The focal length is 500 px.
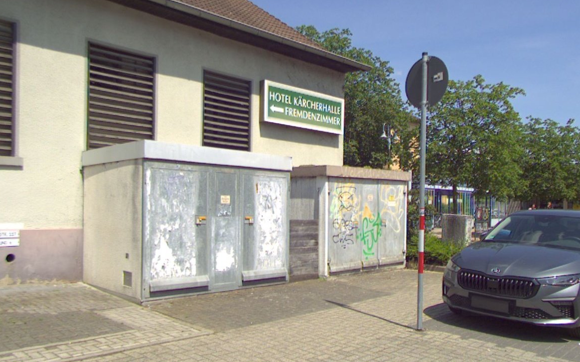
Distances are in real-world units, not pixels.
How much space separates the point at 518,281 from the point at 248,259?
412 cm

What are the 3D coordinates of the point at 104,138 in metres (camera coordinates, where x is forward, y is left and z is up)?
(9.00, 3.35, 0.73)

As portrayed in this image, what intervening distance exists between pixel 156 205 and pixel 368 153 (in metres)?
17.3

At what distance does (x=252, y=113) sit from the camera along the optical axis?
11.3 metres

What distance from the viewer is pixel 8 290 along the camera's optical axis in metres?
7.40

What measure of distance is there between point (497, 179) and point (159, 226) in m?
15.3

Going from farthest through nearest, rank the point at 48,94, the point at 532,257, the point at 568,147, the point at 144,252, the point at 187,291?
the point at 568,147
the point at 48,94
the point at 187,291
the point at 144,252
the point at 532,257

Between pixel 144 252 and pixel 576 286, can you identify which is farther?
pixel 144 252

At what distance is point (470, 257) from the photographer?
6.29m

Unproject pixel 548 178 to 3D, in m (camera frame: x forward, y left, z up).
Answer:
(22.72, -11.64, 0.10)

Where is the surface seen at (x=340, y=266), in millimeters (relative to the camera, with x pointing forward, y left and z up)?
(9754, -989, -1630)

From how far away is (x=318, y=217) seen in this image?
9630 mm

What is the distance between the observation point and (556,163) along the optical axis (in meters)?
22.7

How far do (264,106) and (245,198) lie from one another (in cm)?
365

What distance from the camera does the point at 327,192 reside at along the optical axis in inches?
379

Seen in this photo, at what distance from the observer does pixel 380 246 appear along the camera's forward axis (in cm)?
1080

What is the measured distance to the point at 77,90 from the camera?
335 inches

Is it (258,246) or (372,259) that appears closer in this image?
(258,246)

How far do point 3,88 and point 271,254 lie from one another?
196 inches

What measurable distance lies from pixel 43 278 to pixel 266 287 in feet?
12.0

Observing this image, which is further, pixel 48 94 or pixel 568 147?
pixel 568 147

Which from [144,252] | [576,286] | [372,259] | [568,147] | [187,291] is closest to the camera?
[576,286]

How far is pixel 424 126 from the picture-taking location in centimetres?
1979
